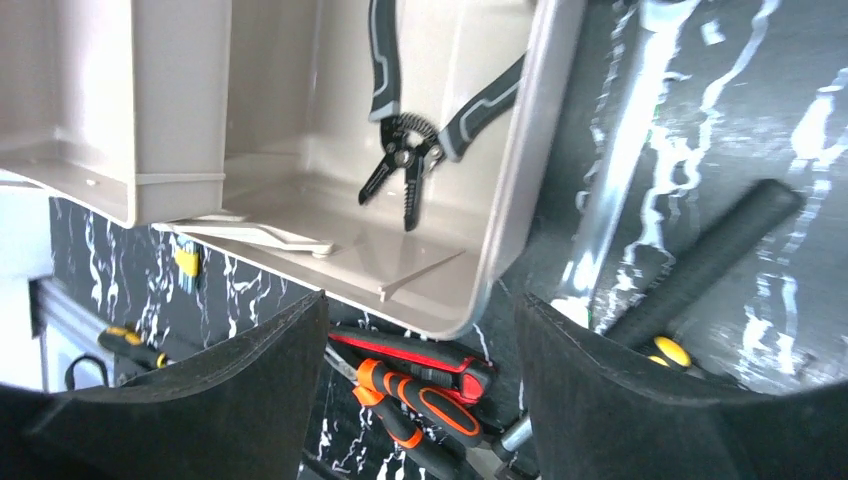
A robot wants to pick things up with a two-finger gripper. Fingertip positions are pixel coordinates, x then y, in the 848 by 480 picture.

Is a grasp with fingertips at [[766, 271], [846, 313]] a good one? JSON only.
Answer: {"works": false, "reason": "misses"}

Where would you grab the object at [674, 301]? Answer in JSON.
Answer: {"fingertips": [[662, 243], [736, 293]]}

